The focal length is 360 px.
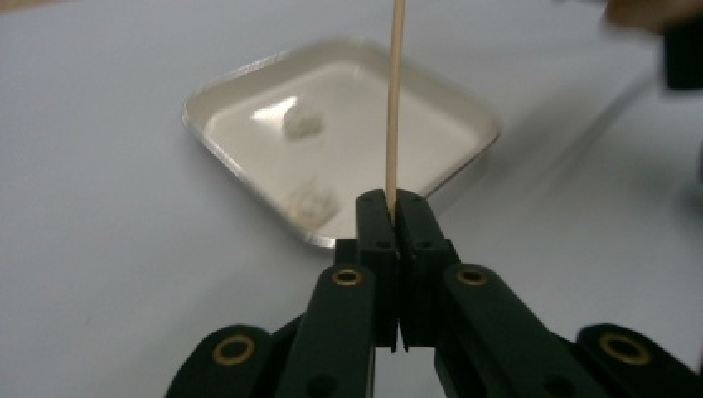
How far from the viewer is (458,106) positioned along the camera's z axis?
0.239 m

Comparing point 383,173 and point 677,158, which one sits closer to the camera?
point 383,173

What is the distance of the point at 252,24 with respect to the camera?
322 mm

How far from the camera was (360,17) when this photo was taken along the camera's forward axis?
34.8 cm

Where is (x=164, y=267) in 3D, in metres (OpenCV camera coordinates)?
(-0.084, 0.031, 0.161)

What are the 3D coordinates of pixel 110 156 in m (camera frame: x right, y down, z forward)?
(-0.137, -0.024, 0.203)

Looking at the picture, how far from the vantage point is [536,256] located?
17.8 centimetres

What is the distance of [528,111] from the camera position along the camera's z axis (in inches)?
10.28

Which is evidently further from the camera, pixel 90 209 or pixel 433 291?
pixel 90 209

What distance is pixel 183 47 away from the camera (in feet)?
0.942

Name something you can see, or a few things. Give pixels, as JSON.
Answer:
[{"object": "thin wooden skewer", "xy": [395, 100]}]

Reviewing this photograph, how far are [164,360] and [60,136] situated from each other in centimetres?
15.9

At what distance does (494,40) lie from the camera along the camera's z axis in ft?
1.099

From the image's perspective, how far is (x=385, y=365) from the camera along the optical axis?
0.459 feet

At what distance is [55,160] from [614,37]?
47.6cm

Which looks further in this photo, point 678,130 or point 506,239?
point 678,130

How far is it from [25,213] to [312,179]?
14.1cm

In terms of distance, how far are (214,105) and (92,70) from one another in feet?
0.365
